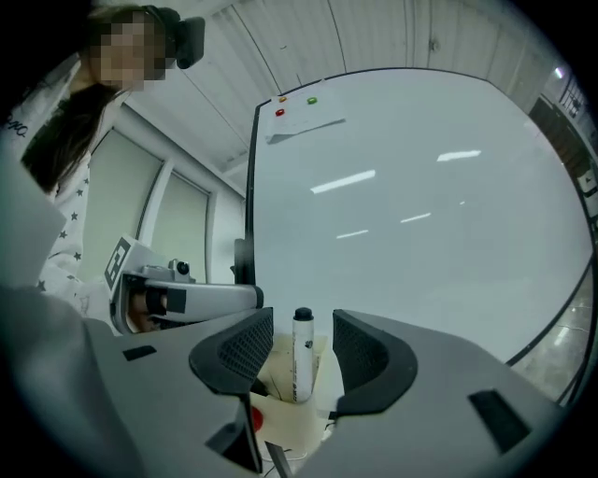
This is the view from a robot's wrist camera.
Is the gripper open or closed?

The gripper is open.

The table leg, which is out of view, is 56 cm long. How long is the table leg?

The table leg is 56 cm long.

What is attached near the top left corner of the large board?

A sheet of paper with colored magnets

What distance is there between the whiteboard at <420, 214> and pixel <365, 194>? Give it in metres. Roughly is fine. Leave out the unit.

0.09

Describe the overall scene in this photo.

A gripper with black ridged fingers is in front of a large whiteboard in a room with a pale ceiling. A white marker with a black cap stands upright near the gripper's fingers. At the left, a person with long dark hair and star-patterned clothing is partly visible, with their face blurred.

